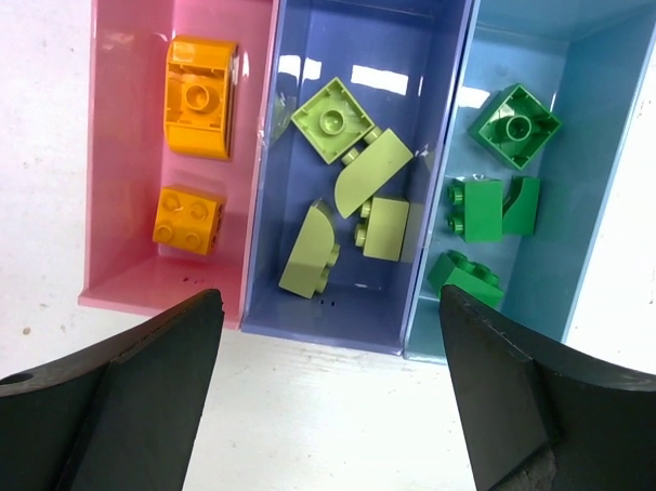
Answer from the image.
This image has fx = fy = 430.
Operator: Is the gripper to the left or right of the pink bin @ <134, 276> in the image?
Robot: right
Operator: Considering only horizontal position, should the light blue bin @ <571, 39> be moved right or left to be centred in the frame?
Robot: left
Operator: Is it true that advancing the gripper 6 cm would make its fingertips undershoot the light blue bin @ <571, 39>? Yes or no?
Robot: yes
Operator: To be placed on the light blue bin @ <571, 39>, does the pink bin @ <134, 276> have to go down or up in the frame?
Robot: up
